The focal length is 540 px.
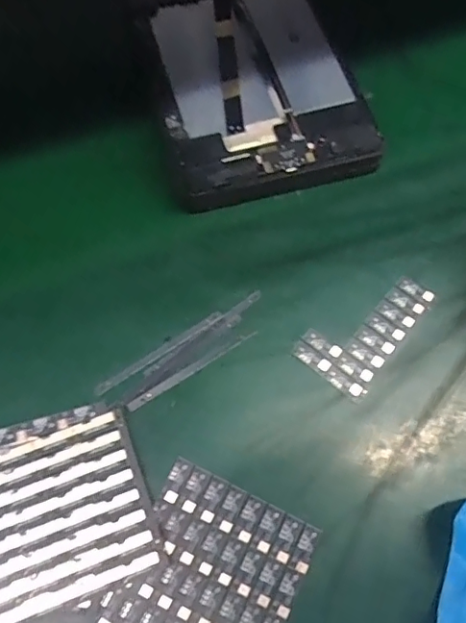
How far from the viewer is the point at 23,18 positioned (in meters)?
0.451

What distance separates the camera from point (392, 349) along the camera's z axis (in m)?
0.353

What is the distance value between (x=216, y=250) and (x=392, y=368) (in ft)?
0.477

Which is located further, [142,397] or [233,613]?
[142,397]

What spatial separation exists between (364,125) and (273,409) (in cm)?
21.5

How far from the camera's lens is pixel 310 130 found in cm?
40.0

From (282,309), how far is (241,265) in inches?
1.78

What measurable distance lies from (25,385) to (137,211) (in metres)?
0.143

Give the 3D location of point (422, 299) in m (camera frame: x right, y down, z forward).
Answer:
(0.128, -0.008, 0.365)

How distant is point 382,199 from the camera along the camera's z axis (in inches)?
15.53

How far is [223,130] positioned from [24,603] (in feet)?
1.088

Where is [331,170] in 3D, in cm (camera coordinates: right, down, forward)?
(7.0, -10.1, 39.2)

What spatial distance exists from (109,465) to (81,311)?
0.106 meters

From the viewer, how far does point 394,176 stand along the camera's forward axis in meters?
0.399

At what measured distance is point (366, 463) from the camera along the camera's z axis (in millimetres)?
335

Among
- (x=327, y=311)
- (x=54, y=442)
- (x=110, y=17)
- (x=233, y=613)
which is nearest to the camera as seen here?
(x=233, y=613)

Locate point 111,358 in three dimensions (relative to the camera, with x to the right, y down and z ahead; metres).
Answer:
(-0.079, 0.030, 0.355)

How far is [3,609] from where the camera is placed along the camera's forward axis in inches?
11.57

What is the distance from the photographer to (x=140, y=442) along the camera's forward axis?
33.1cm

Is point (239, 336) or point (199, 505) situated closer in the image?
point (199, 505)

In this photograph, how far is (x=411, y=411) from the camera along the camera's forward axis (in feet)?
1.119

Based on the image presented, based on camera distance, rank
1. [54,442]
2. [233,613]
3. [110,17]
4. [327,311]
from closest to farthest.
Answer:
[233,613]
[54,442]
[327,311]
[110,17]

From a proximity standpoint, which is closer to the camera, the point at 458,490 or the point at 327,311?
the point at 458,490
